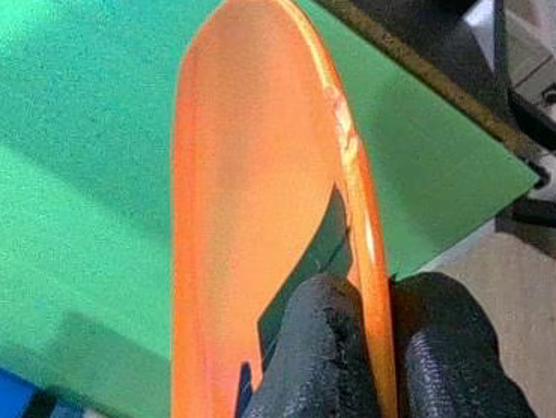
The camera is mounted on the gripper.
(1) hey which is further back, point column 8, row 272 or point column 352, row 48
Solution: Point column 8, row 272
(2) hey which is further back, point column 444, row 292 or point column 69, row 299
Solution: Point column 69, row 299
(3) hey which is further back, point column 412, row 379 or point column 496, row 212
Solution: Point column 496, row 212
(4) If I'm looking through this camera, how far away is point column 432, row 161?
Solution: 371 mm
